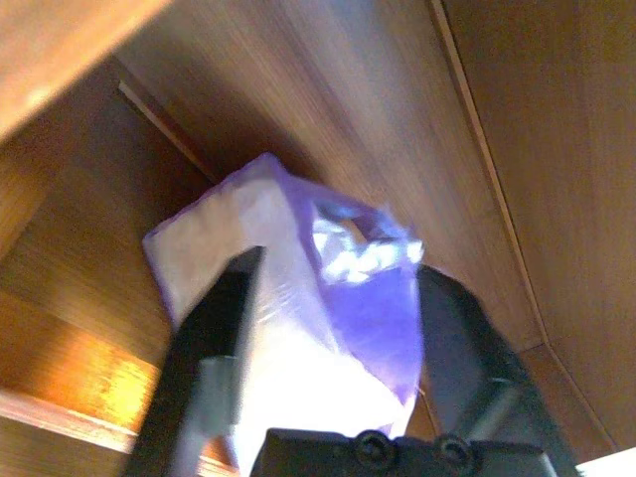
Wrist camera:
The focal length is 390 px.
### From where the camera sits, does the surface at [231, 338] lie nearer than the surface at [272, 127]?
Yes.

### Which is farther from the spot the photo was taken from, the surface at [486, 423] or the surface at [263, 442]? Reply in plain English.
the surface at [486, 423]

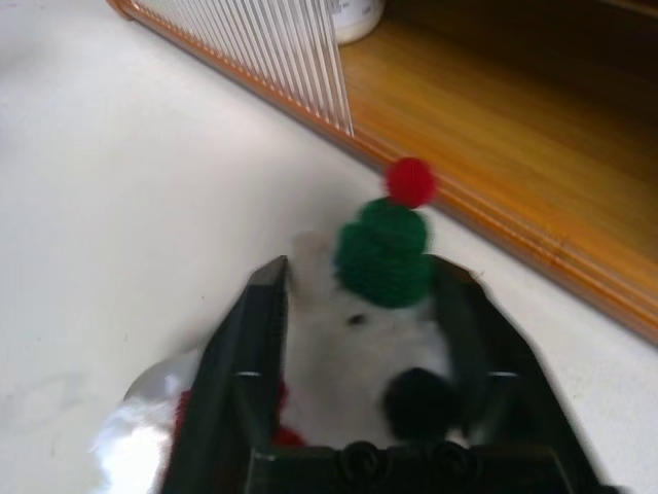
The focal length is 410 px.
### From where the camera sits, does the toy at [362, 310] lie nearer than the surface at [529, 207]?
Yes.

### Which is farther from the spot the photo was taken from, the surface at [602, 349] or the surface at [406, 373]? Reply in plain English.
the surface at [602, 349]

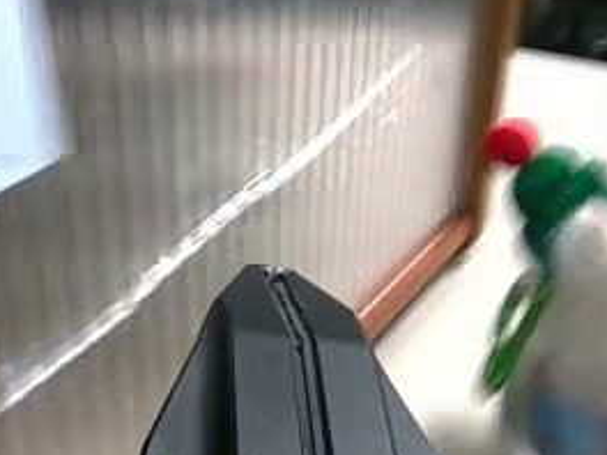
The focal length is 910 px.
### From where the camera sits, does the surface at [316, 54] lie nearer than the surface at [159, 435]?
No.

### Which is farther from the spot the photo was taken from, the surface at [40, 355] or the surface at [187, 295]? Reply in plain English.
the surface at [187, 295]

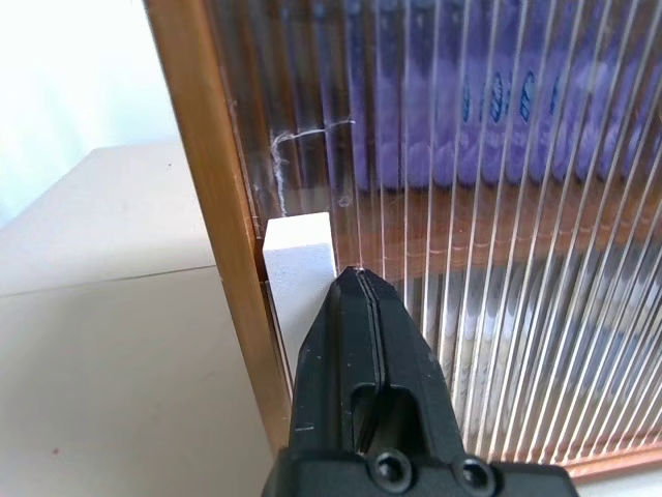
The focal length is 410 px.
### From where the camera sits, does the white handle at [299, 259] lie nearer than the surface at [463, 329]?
Yes.

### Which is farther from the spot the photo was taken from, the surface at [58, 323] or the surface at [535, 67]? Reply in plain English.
the surface at [58, 323]

